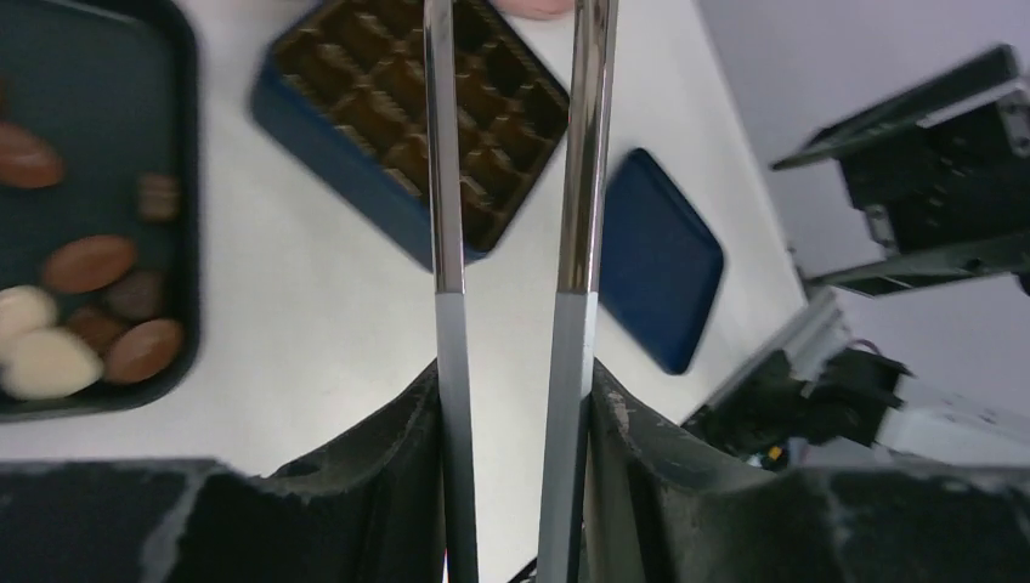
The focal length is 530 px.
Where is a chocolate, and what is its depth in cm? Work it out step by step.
Position in the image: (95, 260)
Edges: (82, 239), (97, 290)
Size in the image = sqrt((97 - 82)^2 + (290 - 239)^2) = 53 px
True size: about 2.6 cm
Distance from the camera = focal length * true size / size in the image = 530 * 2.6 / 53 = 26.0 cm
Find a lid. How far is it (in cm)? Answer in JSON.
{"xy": [663, 260], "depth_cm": 56.0}
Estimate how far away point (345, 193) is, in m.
0.35
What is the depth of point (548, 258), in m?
0.47
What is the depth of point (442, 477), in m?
0.11
